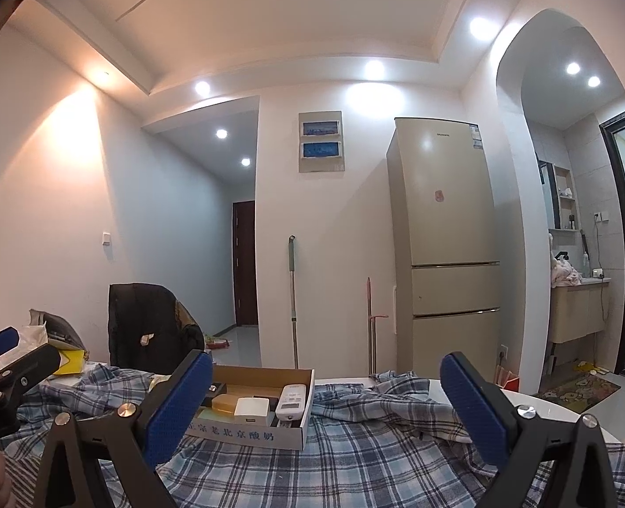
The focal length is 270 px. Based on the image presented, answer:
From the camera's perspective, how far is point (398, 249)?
5.102 feet

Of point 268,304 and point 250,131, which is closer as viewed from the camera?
point 268,304

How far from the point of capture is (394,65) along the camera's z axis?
161.9cm

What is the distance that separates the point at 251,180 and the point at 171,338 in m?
3.464

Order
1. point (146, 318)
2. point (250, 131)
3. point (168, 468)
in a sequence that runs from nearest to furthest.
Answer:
point (168, 468)
point (146, 318)
point (250, 131)

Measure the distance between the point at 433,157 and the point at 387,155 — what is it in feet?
1.672

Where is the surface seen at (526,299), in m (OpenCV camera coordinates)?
(1.260, 0.246, 1.218)

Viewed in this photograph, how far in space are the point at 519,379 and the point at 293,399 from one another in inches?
61.61

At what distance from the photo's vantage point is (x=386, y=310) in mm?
1709

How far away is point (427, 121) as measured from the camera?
127.3 cm

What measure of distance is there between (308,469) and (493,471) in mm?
203

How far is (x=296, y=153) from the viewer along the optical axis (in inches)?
73.27

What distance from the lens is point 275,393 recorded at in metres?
0.433

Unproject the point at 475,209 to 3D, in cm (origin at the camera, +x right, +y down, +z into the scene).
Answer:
(84.4, -24.7, 121.9)

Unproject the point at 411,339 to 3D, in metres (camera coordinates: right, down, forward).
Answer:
(0.504, 0.433, 1.271)

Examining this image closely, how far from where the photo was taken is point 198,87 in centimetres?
180.4

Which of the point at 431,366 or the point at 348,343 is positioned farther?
the point at 348,343

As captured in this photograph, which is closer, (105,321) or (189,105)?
(105,321)

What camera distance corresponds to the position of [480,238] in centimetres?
120.9

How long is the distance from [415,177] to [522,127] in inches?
39.78

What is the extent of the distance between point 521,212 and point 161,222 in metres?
3.148

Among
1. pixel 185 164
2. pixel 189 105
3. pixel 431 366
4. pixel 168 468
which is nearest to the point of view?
pixel 168 468

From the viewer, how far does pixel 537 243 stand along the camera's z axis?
4.026 ft
